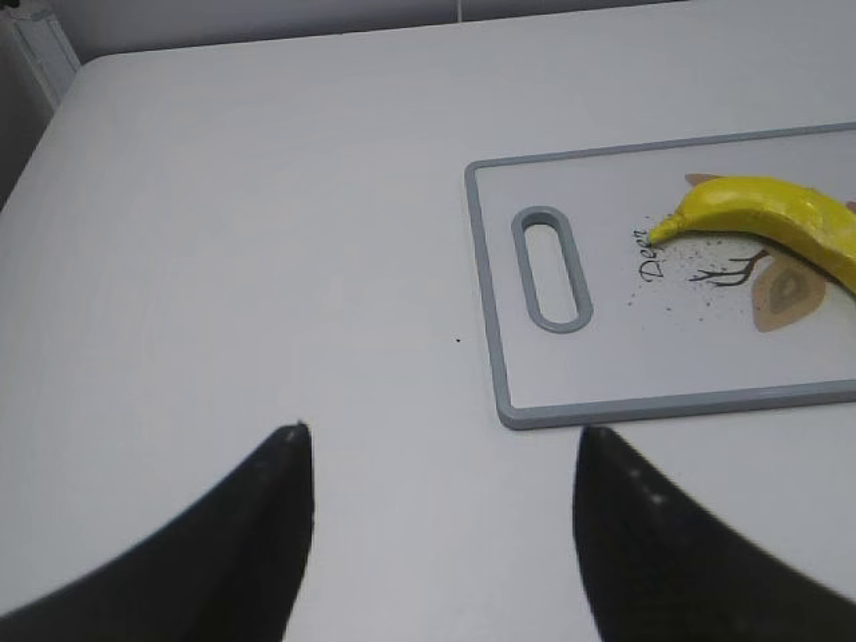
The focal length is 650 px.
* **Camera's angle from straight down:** 37°
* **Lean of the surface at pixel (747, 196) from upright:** 75°
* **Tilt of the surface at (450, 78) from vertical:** 90°
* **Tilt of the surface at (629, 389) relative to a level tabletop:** 1°
